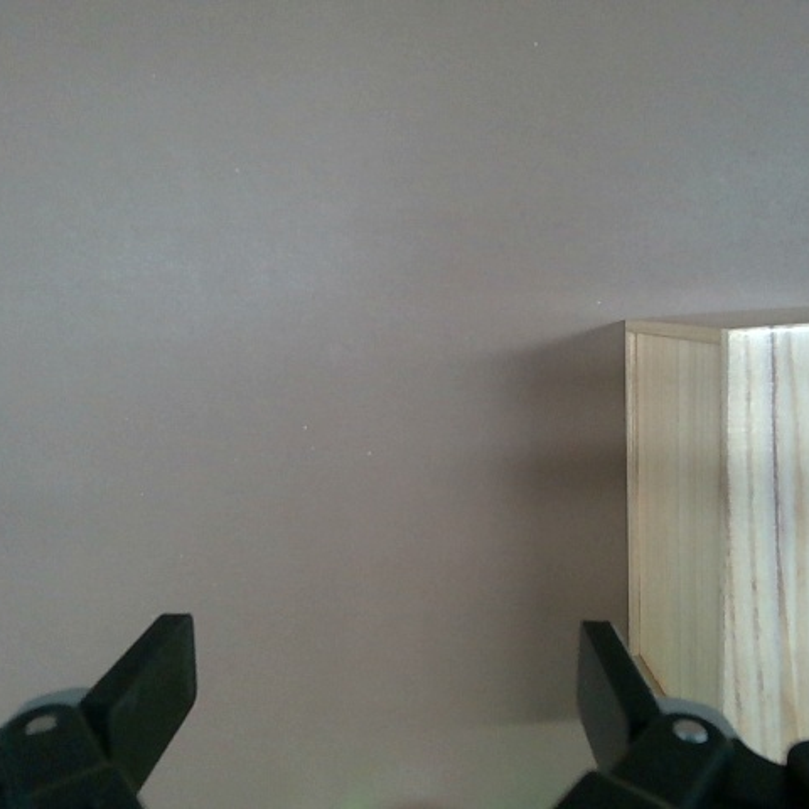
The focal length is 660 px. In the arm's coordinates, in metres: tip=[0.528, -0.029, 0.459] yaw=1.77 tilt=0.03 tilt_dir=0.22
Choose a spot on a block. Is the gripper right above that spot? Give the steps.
Block: at (796, 437)
Spot straight below the gripper: (417, 418)
Gap right in the image ≈ 0.245 m
Gap up in the image ≈ 0.012 m, after correcting for the viewing angle (in raw pixels, the point is below the landing spot)
Image right, in the arm's axes = (cos(yaw), sin(yaw)) = (cos(1.77), sin(1.77)) = (-0.198, 0.980)
Image up, in the arm's axes = (-sin(yaw), cos(yaw)) = (-0.980, -0.198)
Move = gap right × image right + gap up × image up = 0.245 × (-0.198, 0.980) + 0.012 × (-0.980, -0.198) = (-0.060, 0.238) m
Target = tip + move = (0.528, -0.029) + (-0.060, 0.238) = (0.468, 0.209) m
Distance to move = √((-0.060)² + 0.238²) = 0.245 m
Lined up (within 0.02 m)? 0.245 ≥ 0.02, so no
